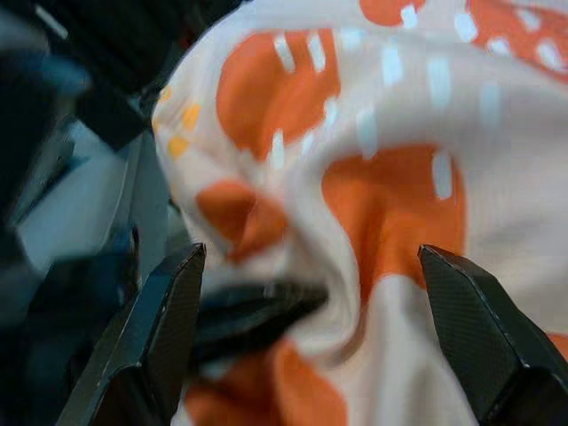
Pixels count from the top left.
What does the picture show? A close-up of white fabric with an orange and pale blue pattern, with dark gripper fingers at the lower edge and a blurry dark background on the left.
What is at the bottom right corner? A black gripper finger
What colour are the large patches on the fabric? The large patches are orange.
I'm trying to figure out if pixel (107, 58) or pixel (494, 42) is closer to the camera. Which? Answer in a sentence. In the depth comparison of pixel (107, 58) and pixel (494, 42), the closer one is pixel (494, 42).
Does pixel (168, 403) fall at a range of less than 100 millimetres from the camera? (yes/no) Yes
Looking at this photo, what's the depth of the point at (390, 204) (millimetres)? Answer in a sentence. The distance from the camera to the point at (390, 204) is 115 millimetres.
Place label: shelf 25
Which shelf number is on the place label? Shelf 25
